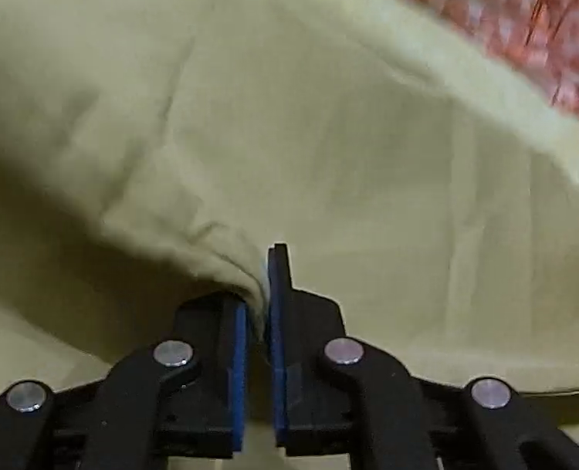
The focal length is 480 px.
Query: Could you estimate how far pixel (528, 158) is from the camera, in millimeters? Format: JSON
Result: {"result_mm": 257}
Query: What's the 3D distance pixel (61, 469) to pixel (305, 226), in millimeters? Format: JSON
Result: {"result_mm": 141}
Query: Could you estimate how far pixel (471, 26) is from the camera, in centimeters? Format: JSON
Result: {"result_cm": 42.5}
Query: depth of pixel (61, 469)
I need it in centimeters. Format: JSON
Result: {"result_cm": 5.7}
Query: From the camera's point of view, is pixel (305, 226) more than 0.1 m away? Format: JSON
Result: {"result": true}
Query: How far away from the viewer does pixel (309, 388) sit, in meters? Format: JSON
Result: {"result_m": 0.071}
